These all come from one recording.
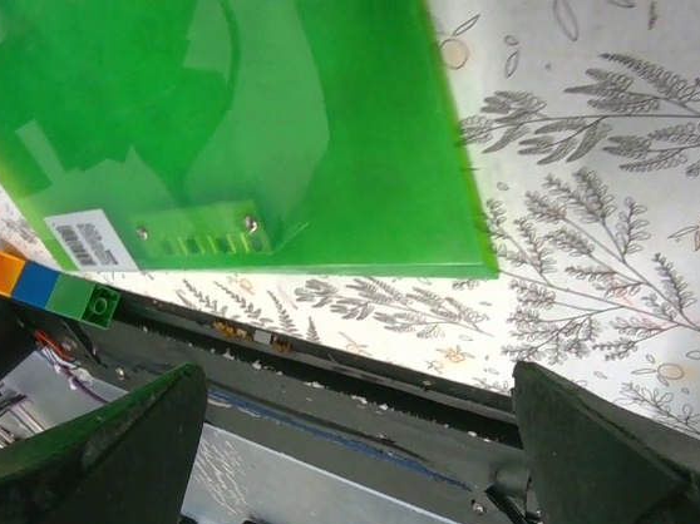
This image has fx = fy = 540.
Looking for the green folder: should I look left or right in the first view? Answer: left
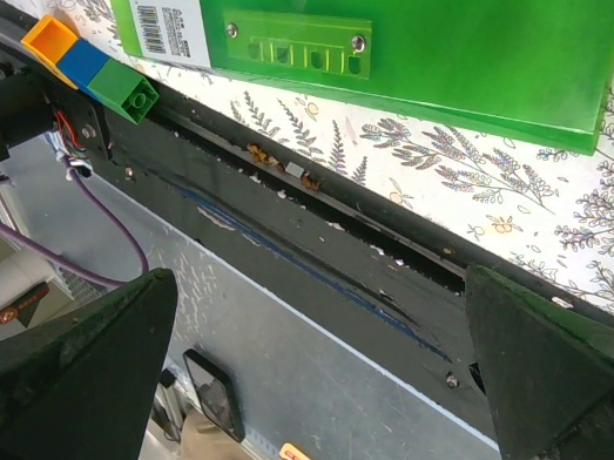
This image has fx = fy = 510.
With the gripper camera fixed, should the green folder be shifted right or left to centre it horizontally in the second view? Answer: left
